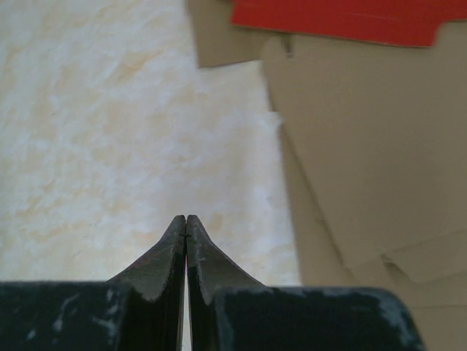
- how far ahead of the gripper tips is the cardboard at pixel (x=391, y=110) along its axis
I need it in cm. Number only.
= 13.7
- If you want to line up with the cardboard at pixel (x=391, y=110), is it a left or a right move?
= right
